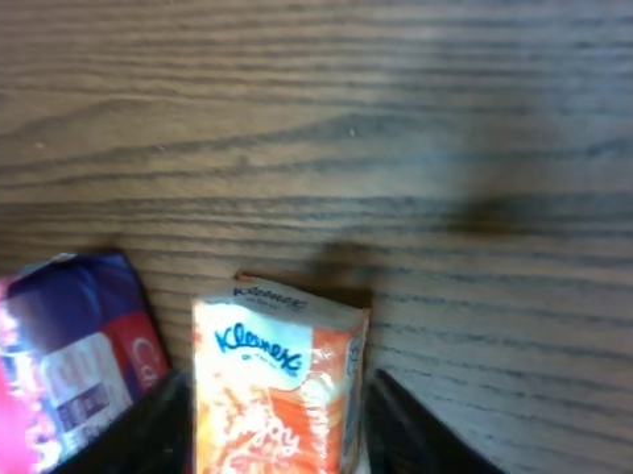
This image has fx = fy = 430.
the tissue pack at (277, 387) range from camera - 124mm.
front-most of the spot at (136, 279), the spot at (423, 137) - The spot at (423, 137).
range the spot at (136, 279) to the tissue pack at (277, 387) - 85mm.
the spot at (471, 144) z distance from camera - 126mm.
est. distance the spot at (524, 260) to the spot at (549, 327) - 21mm.
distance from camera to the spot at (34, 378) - 125mm.
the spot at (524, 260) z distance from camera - 127mm.
